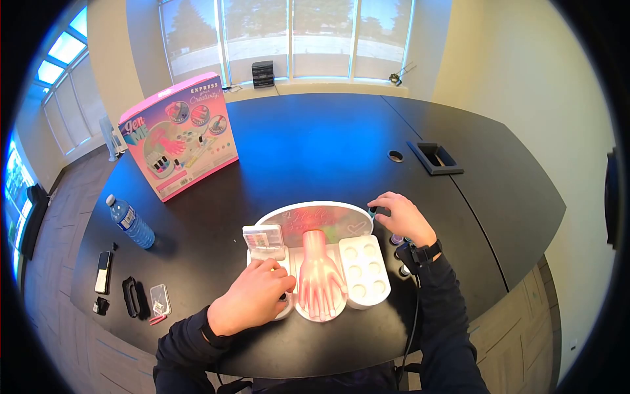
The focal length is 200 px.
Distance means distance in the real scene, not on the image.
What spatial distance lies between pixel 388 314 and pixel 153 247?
2.060ft

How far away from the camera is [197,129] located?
0.481 metres

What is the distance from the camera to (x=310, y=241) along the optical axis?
393mm

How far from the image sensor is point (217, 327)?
0.208 m

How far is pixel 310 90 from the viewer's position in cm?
226.8

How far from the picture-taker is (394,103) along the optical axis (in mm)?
1046

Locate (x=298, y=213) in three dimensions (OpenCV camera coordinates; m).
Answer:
(-0.024, 0.025, 0.341)

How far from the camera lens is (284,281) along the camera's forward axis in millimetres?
282

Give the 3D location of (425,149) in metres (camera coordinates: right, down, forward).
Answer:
(0.508, -0.221, 0.793)

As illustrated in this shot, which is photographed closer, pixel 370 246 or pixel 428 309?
pixel 428 309

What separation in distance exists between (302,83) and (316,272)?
2.525 meters

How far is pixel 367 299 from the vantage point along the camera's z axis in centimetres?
35.0

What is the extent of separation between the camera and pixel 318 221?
36.3cm

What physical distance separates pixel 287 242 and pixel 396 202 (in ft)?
0.821

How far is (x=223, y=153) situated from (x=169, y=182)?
202mm

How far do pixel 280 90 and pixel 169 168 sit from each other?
213.1 cm

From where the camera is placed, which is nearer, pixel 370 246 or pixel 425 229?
pixel 425 229

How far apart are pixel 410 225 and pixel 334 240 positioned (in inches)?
6.67

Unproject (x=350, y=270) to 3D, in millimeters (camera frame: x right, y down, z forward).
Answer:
(77, 146, 390)

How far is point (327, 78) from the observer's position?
2383 mm
